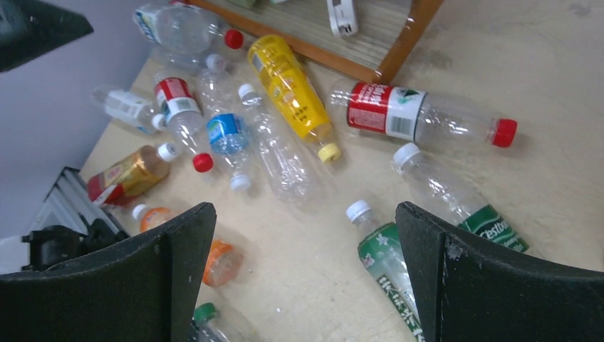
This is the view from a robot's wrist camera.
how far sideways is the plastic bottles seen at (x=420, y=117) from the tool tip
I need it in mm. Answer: 134 millimeters right
